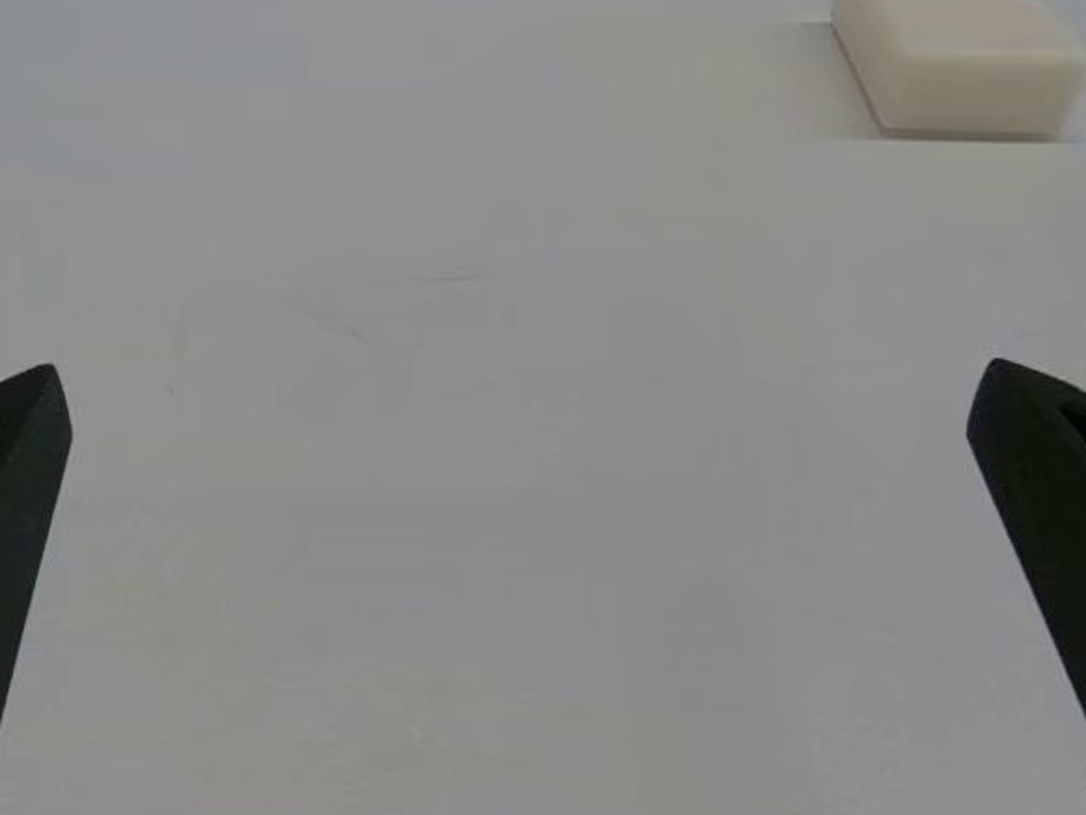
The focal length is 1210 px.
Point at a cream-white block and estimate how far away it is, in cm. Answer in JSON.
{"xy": [960, 45], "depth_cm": 37.1}
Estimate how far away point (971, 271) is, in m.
0.332
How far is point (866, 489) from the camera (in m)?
0.271
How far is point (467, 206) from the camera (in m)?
0.355
